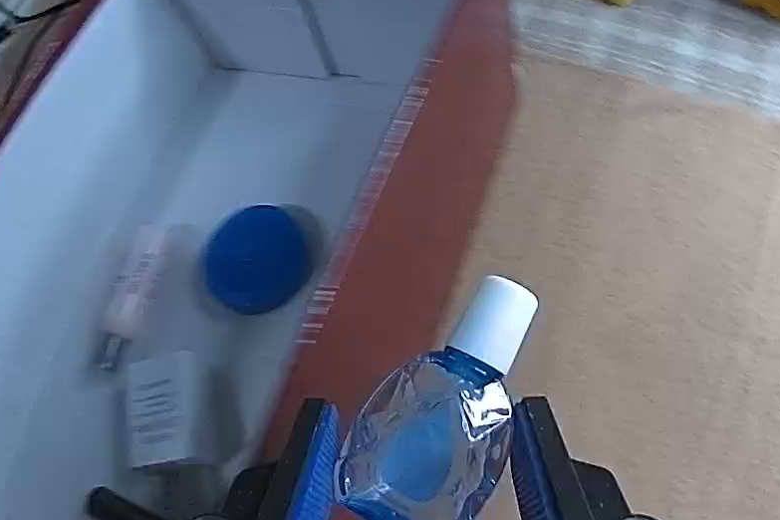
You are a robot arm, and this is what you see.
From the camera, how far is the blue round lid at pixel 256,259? Around 26.2 cm.
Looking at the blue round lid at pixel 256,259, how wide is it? Around 4.9 cm.
